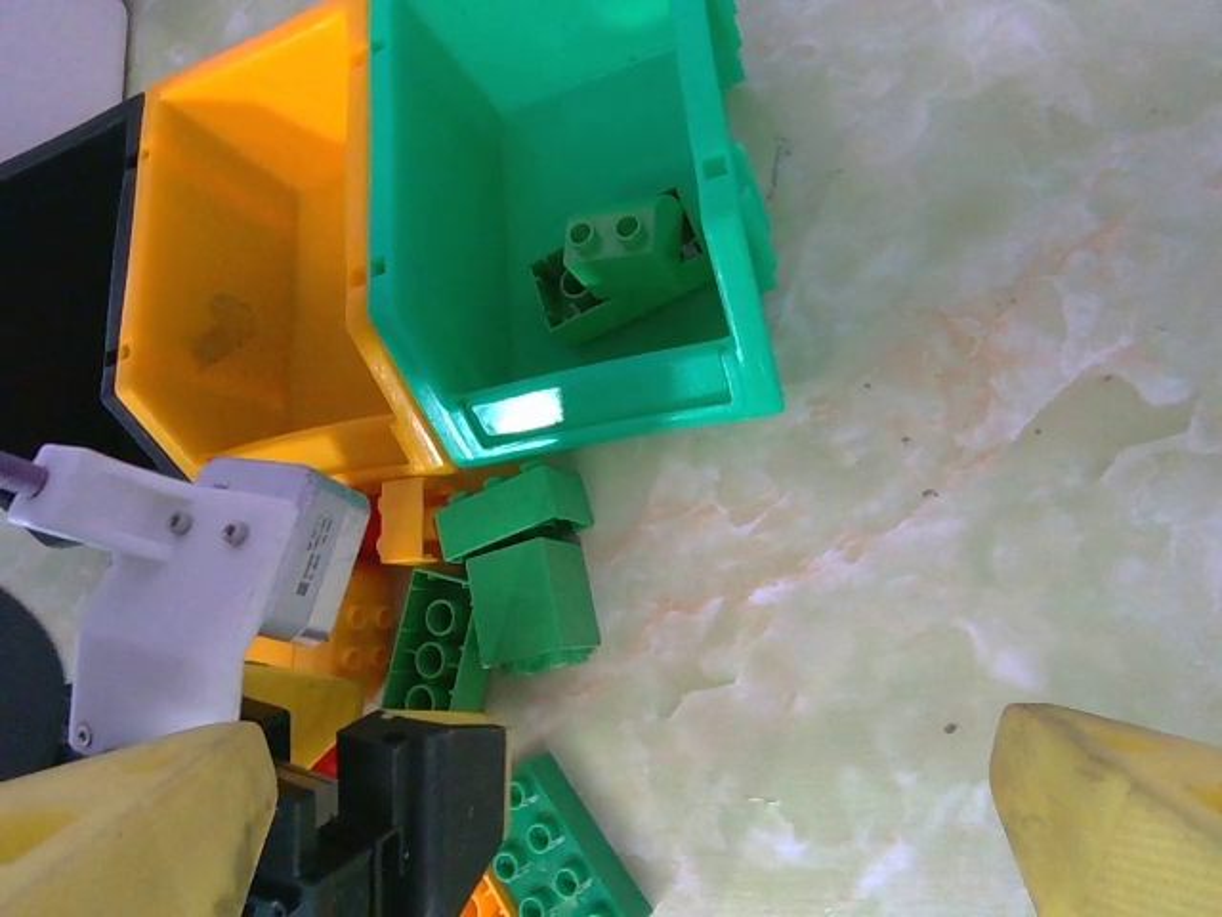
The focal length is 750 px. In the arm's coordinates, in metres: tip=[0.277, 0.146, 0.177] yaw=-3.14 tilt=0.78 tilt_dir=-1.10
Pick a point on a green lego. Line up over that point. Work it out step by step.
Green lego: pixel (558, 868)
Where the gripper would land: (839, 682)
Gap right in the image ≈ -0.092 m
Gap up in the image ≈ -0.058 m
Image right, in the arm's axes = (cos(yaw), sin(yaw)) = (cos(-3.14), sin(-3.14)) = (-1.000, -0.002)
Image up, in the arm's axes = (-sin(yaw), cos(yaw)) = (0.002, -1.000)
Move = gap right * image right + gap up * image up = -0.092 * (-1.000, -0.002) + (-0.058) * (0.002, -1.000) = (0.092, 0.058) m
New position = tip + move = (0.277, 0.146) + (0.092, 0.058) = (0.369, 0.204) m
Length of the move = sqrt(0.092^2 + 0.058^2) = 0.109 m
Already lined up (within 0.02 m)? 0.109 >= 0.02, so no
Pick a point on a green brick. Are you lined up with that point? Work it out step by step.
Green brick: pixel (531, 602)
Where the gripper would land: (839, 682)
Gap right in the image ≈ -0.095 m
Gap up in the image ≈ 0.028 m
Image right, in the arm's axes = (cos(yaw), sin(yaw)) = (cos(-3.14), sin(-3.14)) = (-1.000, -0.002)
Image up, in the arm's axes = (-sin(yaw), cos(yaw)) = (0.002, -1.000)
Move = gap right * image right + gap up * image up = -0.095 * (-1.000, -0.002) + 0.028 * (0.002, -1.000) = (0.095, -0.028) m
New position = tip + move = (0.277, 0.146) + (0.095, -0.028) = (0.372, 0.118) m
Length of the move = sqrt(0.095^2 + (-0.028)^2) = 0.099 m
Lined up (within 0.02 m)? 0.099 >= 0.02, so no
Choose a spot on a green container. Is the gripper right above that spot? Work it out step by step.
Green container: pixel (527, 115)
Where the gripper would land: (839, 682)
Gap right in the image ≈ -0.111 m
Gap up in the image ≈ 0.241 m
Image right, in the arm's axes = (cos(yaw), sin(yaw)) = (cos(-3.14), sin(-3.14)) = (-1.000, -0.002)
Image up, in the arm's axes = (-sin(yaw), cos(yaw)) = (0.002, -1.000)
Move = gap right * image right + gap up * image up = -0.111 * (-1.000, -0.002) + 0.241 * (0.002, -1.000) = (0.111, -0.241) m
New position = tip + move = (0.277, 0.146) + (0.111, -0.241) = (0.388, -0.095) m
Length of the move = sqrt(0.111^2 + (-0.241)^2) = 0.265 m
Lined up (within 0.02 m)? 0.265 >= 0.02, so no
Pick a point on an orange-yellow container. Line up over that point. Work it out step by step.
Orange-yellow container: pixel (249, 277)
Where the gripper would land: (839, 682)
Gap right in the image ≈ -0.242 m
Gap up in the image ≈ 0.179 m
Image right, in the arm's axes = (cos(yaw), sin(yaw)) = (cos(-3.14), sin(-3.14)) = (-1.000, -0.002)
Image up, in the arm's axes = (-sin(yaw), cos(yaw)) = (0.002, -1.000)
Move = gap right * image right + gap up * image up = -0.242 * (-1.000, -0.002) + 0.179 * (0.002, -1.000) = (0.242, -0.179) m
New position = tip + move = (0.277, 0.146) + (0.242, -0.179) = (0.519, -0.033) m
Length of the move = sqrt(0.242^2 + (-0.179)^2) = 0.301 m
Already lined up (within 0.02 m)? 0.301 >= 0.02, so no
